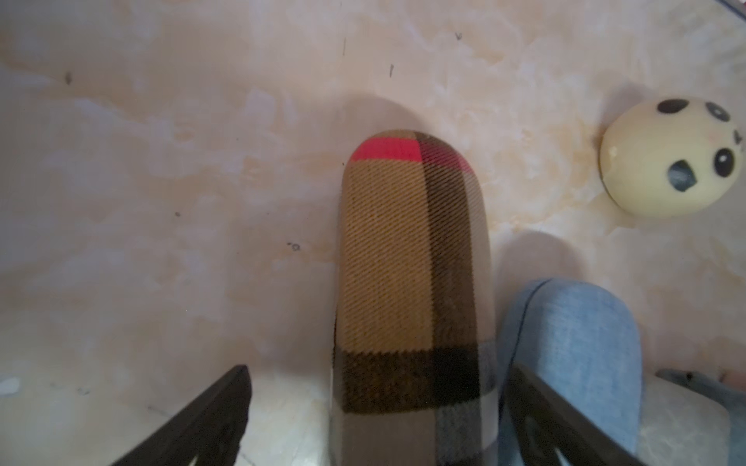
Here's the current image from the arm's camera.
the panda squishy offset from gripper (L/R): Right: 0.155 metres.
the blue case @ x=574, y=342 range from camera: 0.110 metres.
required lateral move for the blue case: Right.
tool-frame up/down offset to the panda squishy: Up: 0.056 metres.
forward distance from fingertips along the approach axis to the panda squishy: 0.076 metres.
